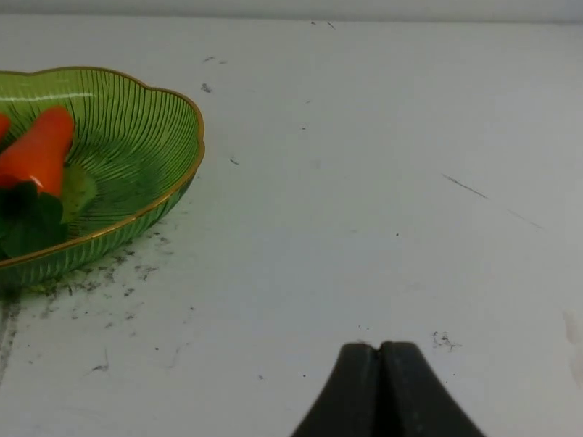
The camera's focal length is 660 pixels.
What distance separates the green plate near (133, 138) from the camera, in centimetres?
47.7cm

How much farther into the scene does the spot at pixel (383, 35) lie than the spot at pixel (344, 234), in centimetres?
27.6cm

At what distance from the camera does the spot at pixel (323, 333) appear, in centimetres?
33.7cm

Order the spot at pixel (524, 14) and the spot at pixel (76, 77) by distance to the camera: which is closest?
The spot at pixel (76, 77)

Between the spot at pixel (125, 80) and the spot at pixel (92, 259), what's closest to the camera?
The spot at pixel (92, 259)

How far apart are the spot at pixel (524, 14) and the green plate near (133, 138) in real space, point to point, in centimetres?
46.8cm

Estimate the real-world distance between the spot at pixel (383, 35) and the spot at pixel (323, 333). Measure in centimetres.
43.3cm

Judging from the image, how far is the spot at pixel (76, 77) from the spot at pixel (125, 80), in centimetres?
3.8cm

